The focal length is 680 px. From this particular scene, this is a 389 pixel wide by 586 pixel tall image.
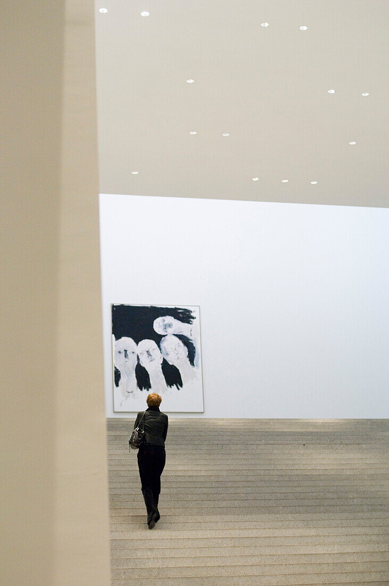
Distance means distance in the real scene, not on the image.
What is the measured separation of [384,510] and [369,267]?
25.4ft

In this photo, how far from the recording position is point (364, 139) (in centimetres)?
1276

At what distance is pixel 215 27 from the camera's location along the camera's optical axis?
9234mm

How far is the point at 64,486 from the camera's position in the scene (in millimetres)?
1781

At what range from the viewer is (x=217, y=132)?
40.5 ft

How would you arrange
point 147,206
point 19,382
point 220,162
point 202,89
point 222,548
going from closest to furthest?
1. point 19,382
2. point 222,548
3. point 202,89
4. point 220,162
5. point 147,206

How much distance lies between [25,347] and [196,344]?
14.1 m

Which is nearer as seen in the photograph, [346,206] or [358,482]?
[358,482]

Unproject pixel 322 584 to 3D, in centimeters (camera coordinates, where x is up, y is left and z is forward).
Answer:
(-354, -155, 822)

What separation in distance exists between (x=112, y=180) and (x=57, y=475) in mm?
13127

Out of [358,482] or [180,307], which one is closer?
[358,482]

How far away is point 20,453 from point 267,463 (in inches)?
470

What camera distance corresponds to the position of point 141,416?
9180mm

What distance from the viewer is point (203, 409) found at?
50.8 ft

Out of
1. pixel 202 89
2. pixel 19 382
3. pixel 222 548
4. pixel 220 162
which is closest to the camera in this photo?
pixel 19 382

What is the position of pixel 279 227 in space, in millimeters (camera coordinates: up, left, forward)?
(1644, -2133, 17047)

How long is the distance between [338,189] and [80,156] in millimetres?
13949

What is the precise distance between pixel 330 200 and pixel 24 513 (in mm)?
14901

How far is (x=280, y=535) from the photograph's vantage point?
9.41 metres

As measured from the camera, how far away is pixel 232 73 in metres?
10.4

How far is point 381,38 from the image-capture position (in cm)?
959

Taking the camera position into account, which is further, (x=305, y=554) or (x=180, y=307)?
(x=180, y=307)

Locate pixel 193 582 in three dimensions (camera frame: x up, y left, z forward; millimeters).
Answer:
(-3406, 6, 7961)
